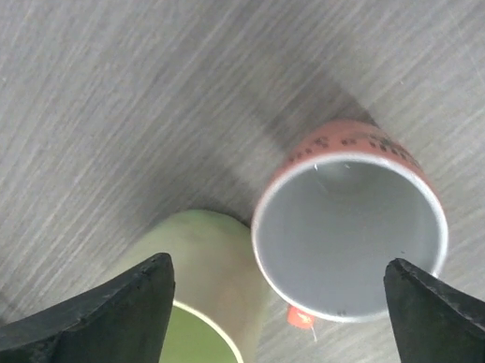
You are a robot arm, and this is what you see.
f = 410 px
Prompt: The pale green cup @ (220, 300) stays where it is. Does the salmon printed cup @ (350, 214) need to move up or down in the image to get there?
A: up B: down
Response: B: down

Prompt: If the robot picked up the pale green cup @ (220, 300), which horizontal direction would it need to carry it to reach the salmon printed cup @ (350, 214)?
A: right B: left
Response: A: right

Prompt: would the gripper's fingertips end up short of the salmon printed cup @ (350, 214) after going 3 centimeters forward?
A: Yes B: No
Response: A: Yes

